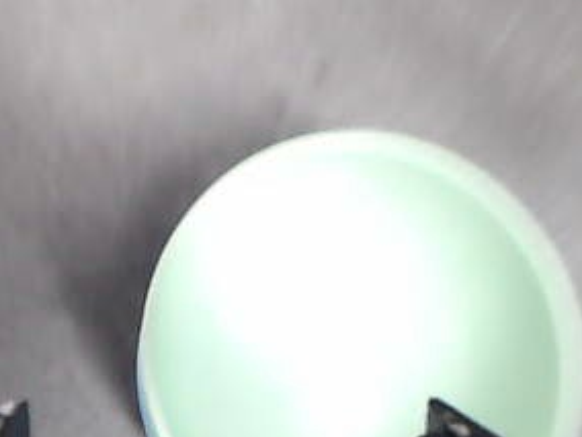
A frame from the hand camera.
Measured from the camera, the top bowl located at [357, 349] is 14.3 in away.
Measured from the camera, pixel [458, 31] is 16.8 in away.
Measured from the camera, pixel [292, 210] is 13.3 in away.
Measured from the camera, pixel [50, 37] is 15.2 in away.
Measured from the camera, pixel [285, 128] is 15.6 in away.
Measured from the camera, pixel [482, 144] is 16.2 in away.
